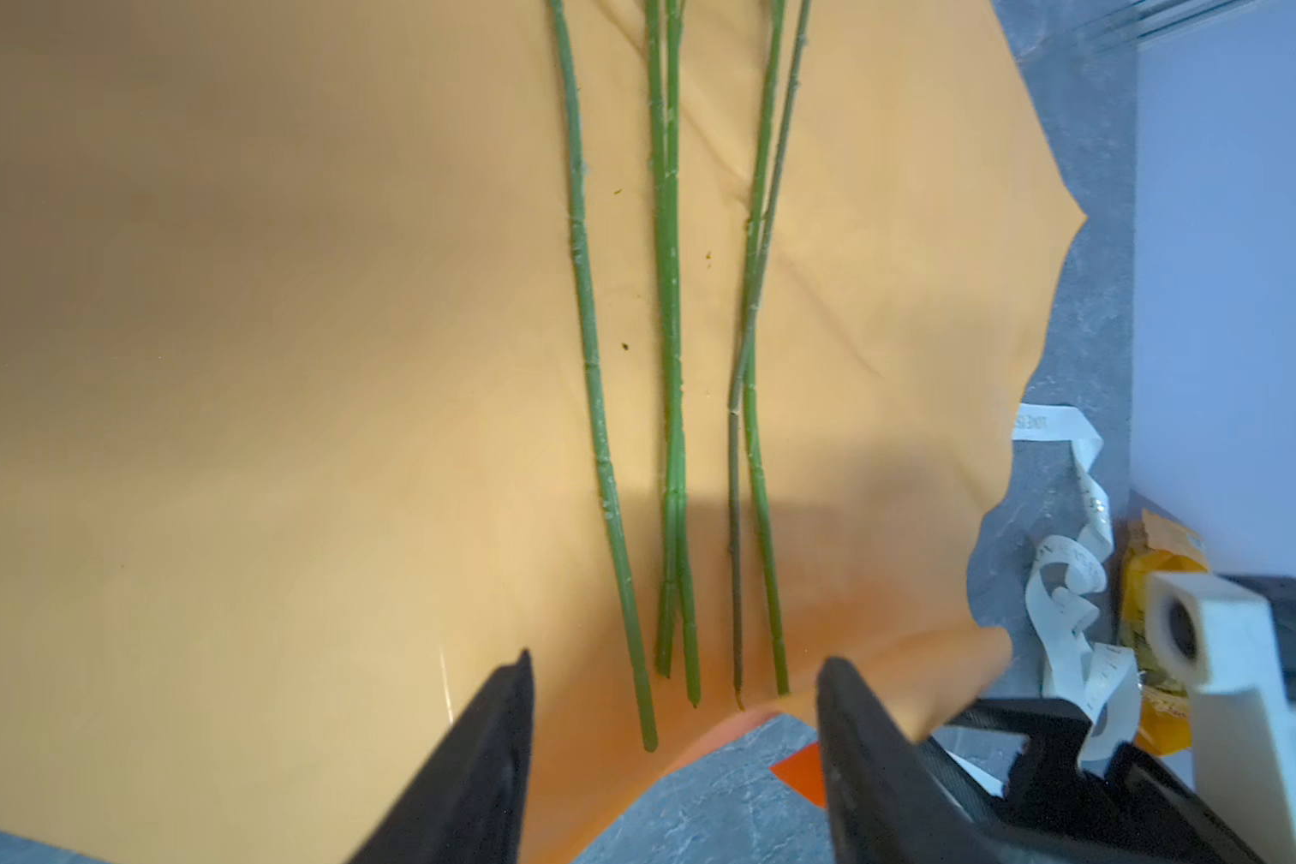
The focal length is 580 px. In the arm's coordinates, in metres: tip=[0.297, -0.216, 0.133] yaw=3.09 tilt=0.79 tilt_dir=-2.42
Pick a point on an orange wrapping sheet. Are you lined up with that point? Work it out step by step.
Orange wrapping sheet: pixel (215, 510)
Spot straight below the gripper: (441, 553)
Gap right in the image ≈ -0.059 m
Gap up in the image ≈ 0.019 m
Image right, in the arm's axes = (cos(yaw), sin(yaw)) = (cos(3.09), sin(3.09)) = (-0.999, 0.052)
Image up, in the arm's axes = (-sin(yaw), cos(yaw)) = (-0.052, -0.999)
Move = gap right × image right + gap up × image up = -0.059 × (-0.999, 0.052) + 0.019 × (-0.052, -0.999) = (0.058, -0.022) m
Target = tip + move = (0.297, -0.216) + (0.058, -0.022) = (0.355, -0.238) m
Length of the move = √(0.058² + (-0.022)²) = 0.062 m
Lined up (within 0.02 m)? 0.062 ≥ 0.02, so no
